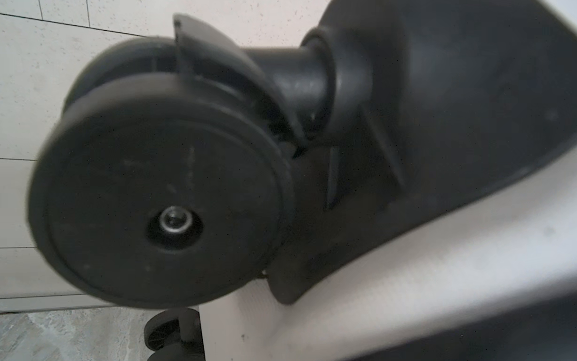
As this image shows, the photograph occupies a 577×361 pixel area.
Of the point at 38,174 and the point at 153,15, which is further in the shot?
the point at 153,15

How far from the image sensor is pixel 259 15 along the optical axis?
34.6 cm

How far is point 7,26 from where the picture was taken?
273 millimetres

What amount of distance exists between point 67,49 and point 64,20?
0.022m

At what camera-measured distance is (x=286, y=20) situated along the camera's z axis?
0.358 meters

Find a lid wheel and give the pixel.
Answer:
[161, 195]

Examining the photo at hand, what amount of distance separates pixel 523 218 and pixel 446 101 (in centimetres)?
2.0

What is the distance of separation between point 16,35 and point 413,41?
0.359m

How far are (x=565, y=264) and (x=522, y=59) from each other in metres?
0.030

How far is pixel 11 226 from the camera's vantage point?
35.5 cm

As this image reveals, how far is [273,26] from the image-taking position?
0.356m

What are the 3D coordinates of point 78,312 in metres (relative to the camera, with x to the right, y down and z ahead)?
(-0.287, 0.168, 0.388)

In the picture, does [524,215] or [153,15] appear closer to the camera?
[524,215]

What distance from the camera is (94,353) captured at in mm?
352

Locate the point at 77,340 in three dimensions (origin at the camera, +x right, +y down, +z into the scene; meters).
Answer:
(-0.270, 0.191, 0.360)

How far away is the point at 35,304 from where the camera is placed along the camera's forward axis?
38.1 cm

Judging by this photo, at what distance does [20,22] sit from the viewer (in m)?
0.275
